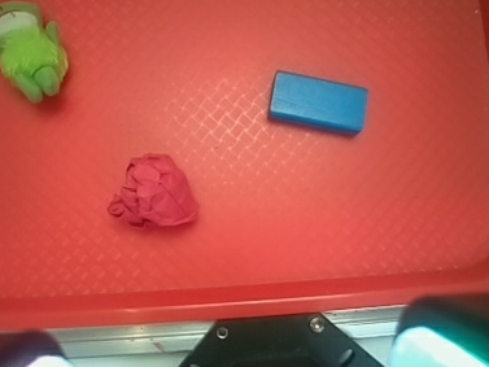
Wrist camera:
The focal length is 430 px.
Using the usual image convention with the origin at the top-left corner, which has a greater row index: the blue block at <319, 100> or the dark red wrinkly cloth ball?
the dark red wrinkly cloth ball
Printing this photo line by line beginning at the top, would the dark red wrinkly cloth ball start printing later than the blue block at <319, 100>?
yes
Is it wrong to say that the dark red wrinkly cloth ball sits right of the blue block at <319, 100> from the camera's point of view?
yes
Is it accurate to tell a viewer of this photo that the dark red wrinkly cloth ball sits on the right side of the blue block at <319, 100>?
no
